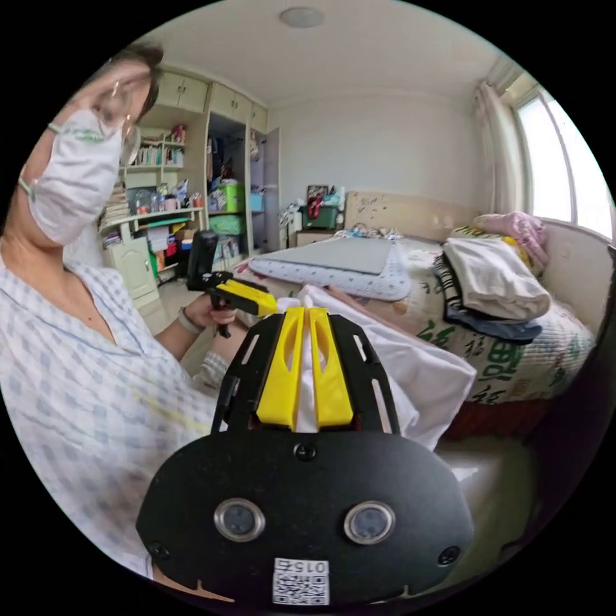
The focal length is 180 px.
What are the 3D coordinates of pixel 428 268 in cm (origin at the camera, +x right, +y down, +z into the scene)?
(63.8, -23.7, 80.4)

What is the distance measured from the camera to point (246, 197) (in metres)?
2.95

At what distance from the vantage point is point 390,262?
0.82m

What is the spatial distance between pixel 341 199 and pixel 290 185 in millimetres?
1163

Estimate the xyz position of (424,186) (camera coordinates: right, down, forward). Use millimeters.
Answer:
(2125, -2287, 2375)

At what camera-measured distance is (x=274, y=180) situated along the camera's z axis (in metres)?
3.30

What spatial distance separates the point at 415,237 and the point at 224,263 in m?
3.45

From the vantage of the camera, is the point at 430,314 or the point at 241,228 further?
the point at 241,228

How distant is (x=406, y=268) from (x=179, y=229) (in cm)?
335.5

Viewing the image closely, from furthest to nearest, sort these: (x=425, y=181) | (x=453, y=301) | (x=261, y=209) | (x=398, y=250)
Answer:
(x=261, y=209) → (x=425, y=181) → (x=398, y=250) → (x=453, y=301)

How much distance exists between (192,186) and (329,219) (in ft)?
8.18

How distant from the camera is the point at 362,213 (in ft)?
9.88

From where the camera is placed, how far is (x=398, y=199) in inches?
105.35

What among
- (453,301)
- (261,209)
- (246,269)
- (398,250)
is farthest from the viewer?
(261,209)

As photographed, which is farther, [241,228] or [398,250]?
[241,228]

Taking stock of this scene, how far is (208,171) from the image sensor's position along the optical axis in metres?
2.19

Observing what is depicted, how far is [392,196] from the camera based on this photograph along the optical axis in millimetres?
2698

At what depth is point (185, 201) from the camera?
7.573 ft

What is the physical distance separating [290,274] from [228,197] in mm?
3210

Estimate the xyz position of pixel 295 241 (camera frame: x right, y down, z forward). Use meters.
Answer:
(-0.191, -1.321, 3.166)

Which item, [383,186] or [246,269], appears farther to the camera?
[383,186]

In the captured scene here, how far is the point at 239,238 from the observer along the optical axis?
3344mm

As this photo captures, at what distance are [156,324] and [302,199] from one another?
3.37 m
